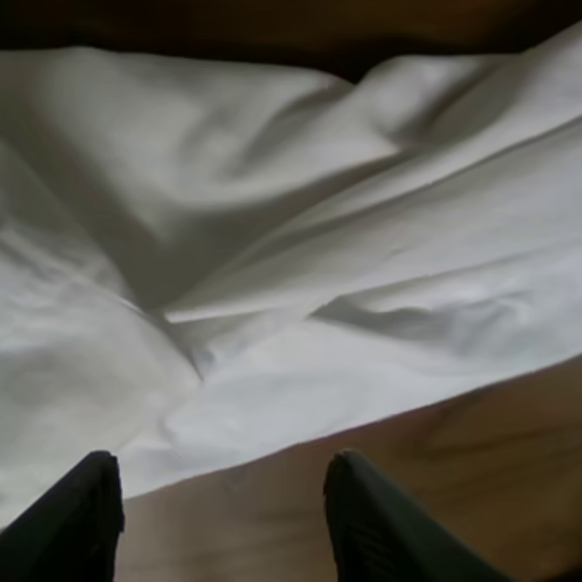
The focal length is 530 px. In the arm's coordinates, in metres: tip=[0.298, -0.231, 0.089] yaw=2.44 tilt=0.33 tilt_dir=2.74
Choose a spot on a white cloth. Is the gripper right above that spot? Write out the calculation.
White cloth: pixel (177, 261)
Going straight down, the gripper lands at: (139, 300)
Error right in the picture ≈ 0.015 m
Error up in the picture ≈ 0.010 m
Picture right, in the arm's axes = (cos(yaw), sin(yaw)) = (cos(2.44), sin(2.44)) = (-0.764, 0.645)
Picture up, in the arm's axes = (-sin(yaw), cos(yaw)) = (-0.645, -0.764)
Move = error right × picture right + error up × picture up = 0.015 × (-0.764, 0.645) + 0.010 × (-0.645, -0.764) = (-0.018, 0.002) m
Goal = tip + move = (0.298, -0.231) + (-0.018, 0.002) = (0.280, -0.229) m
Distance to move = √((-0.018)² + 0.002²) = 0.018 m
Lined up (within 0.02 m)? 0.018 < 0.02, so yes
